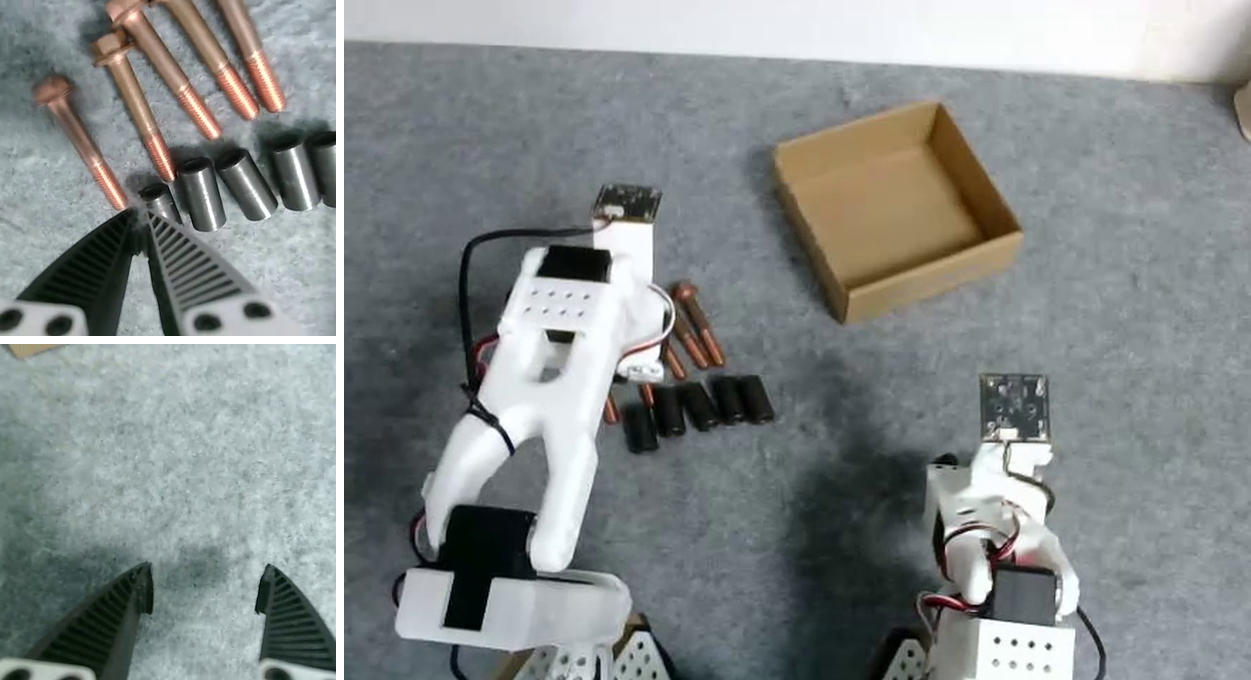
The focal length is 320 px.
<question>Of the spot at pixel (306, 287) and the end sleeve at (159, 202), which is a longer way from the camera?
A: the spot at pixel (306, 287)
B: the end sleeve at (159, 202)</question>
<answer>A</answer>
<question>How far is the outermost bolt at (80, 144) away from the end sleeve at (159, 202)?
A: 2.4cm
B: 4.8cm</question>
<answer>B</answer>
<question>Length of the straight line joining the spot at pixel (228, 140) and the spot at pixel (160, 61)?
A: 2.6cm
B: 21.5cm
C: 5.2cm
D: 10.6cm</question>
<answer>C</answer>
